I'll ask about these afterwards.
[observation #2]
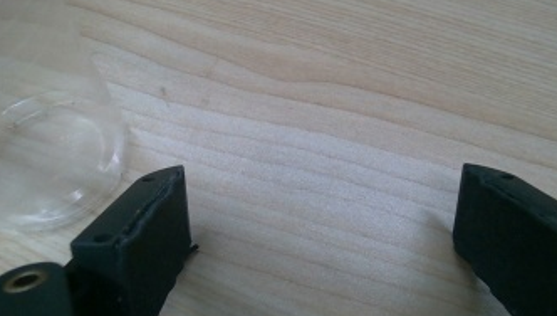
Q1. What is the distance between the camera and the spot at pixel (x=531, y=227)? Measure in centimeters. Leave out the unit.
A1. 6.2

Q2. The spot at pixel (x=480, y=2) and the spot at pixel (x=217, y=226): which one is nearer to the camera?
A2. spot at pixel (x=217, y=226)

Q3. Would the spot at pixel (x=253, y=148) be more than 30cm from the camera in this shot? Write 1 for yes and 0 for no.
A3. 0

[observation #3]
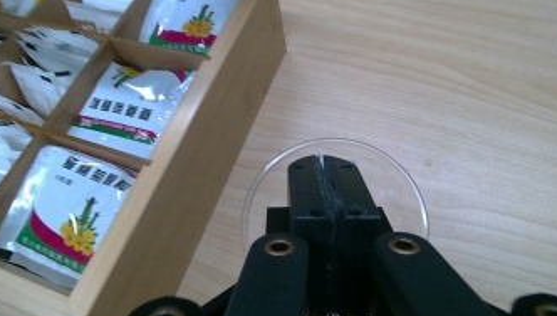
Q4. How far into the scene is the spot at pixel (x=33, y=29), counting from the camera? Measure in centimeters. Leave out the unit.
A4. 23.9

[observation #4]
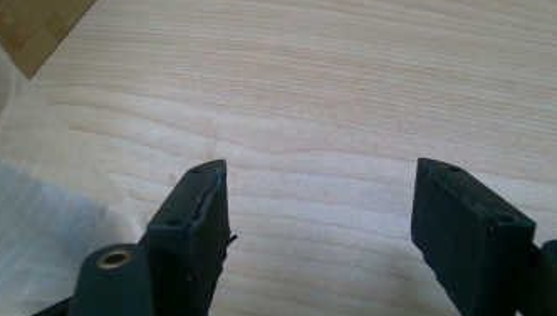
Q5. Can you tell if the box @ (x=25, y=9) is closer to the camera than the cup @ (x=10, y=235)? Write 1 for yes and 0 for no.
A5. 0

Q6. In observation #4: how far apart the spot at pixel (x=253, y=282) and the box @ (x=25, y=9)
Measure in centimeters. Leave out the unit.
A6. 17.7

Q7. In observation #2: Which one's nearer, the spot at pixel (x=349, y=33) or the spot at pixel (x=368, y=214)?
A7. spot at pixel (x=368, y=214)

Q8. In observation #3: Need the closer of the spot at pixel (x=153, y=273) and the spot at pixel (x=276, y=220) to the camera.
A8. spot at pixel (x=276, y=220)

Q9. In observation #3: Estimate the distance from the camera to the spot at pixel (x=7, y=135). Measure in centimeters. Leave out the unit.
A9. 20.3

